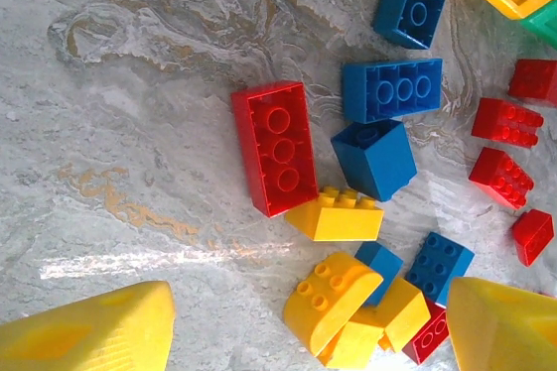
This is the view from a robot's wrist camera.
The span of the red lego near (270, 113) from edge to edge is 4 centimetres.
The camera sees the yellow brick near (339, 215) at a depth of 21 centimetres.
As for the red lego near (270, 113) and the blue brick near (409, 10), the farther away is the blue brick.
Physically, the red lego near (270, 113) is about 7 centimetres in length.
In the real world, the longest dimension of the yellow brick near (339, 215) is about 6 centimetres.
